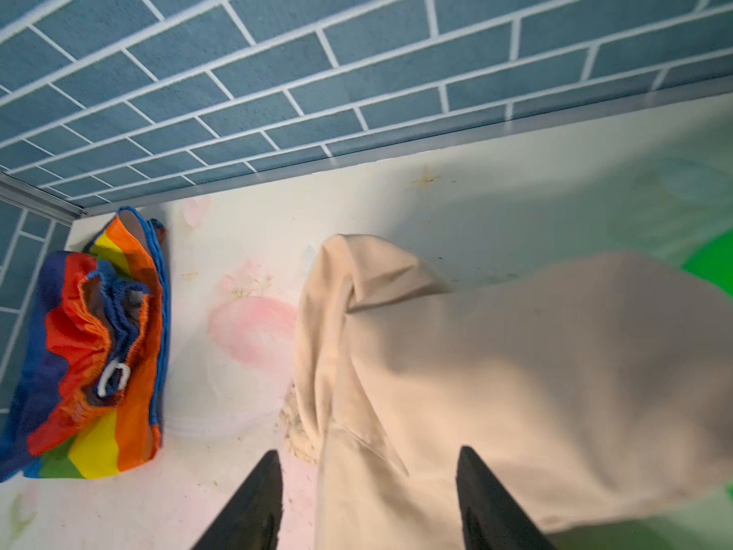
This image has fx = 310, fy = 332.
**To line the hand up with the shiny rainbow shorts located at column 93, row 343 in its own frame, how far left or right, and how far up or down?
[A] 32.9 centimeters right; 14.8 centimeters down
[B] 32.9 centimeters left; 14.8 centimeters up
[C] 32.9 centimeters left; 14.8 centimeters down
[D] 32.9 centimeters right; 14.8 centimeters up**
[C] 32.9 centimeters left; 14.8 centimeters down

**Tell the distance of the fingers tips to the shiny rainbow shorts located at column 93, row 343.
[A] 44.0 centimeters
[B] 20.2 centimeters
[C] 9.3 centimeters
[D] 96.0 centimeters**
[A] 44.0 centimeters

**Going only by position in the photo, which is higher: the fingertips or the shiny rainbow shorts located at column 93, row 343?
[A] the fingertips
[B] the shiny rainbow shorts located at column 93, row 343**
[B] the shiny rainbow shorts located at column 93, row 343

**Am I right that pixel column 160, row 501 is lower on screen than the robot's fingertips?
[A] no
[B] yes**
[B] yes

